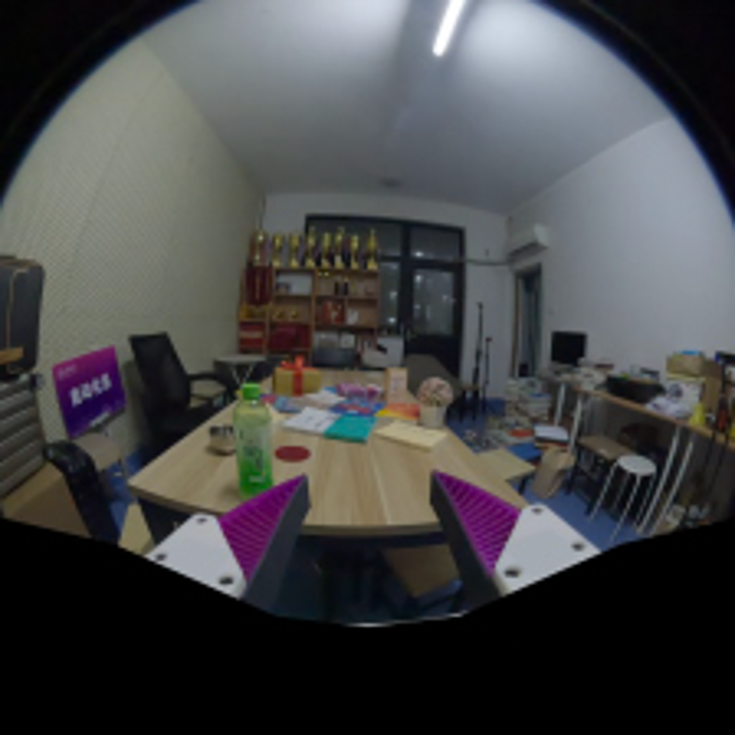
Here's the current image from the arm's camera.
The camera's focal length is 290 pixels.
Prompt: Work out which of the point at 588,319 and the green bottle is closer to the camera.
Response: the green bottle

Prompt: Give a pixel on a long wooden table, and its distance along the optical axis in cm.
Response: 346,480, 56 cm

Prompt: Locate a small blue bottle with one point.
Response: no small blue bottle in view

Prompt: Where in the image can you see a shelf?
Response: 316,290

